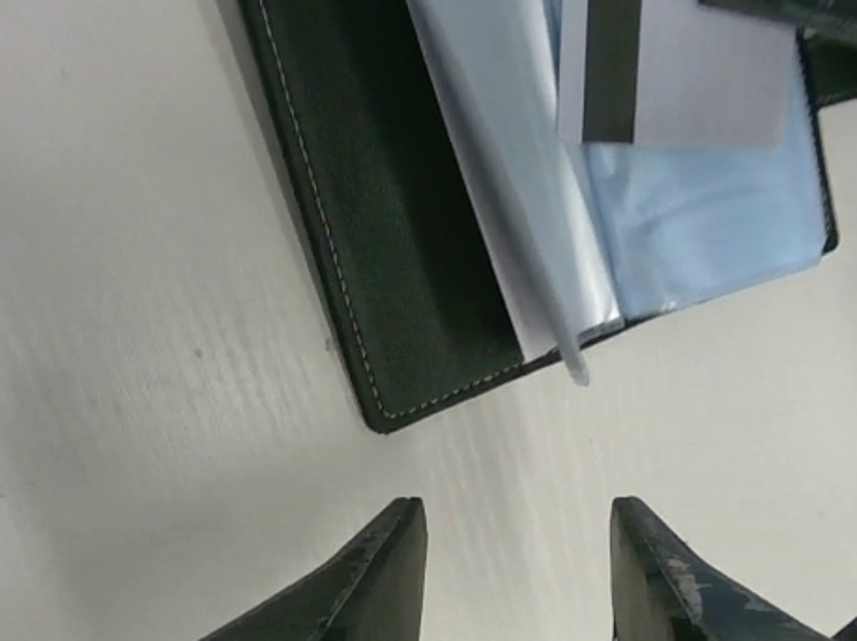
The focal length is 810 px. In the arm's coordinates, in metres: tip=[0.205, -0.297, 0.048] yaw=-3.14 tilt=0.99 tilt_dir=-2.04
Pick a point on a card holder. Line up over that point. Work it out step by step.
Card holder: pixel (423, 331)
Where the gripper would land: (408, 489)
Gap right in the image ≈ 0.001 m
Gap up in the image ≈ 0.036 m
Image right, in the arm's axes = (cos(yaw), sin(yaw)) = (cos(-3.14), sin(-3.14)) = (-1.000, -0.002)
Image up, in the arm's axes = (-sin(yaw), cos(yaw)) = (0.002, -1.000)
Move = gap right × image right + gap up × image up = 0.001 × (-1.000, -0.002) + 0.036 × (0.002, -1.000) = (-0.001, -0.036) m
Target = tip + move = (0.205, -0.297) + (-0.001, -0.036) = (0.204, -0.333) m
Distance to move = √((-0.001)² + (-0.036)²) = 0.036 m
Lined up to begin with (within 0.02 m)? 0.036 ≥ 0.02, so no
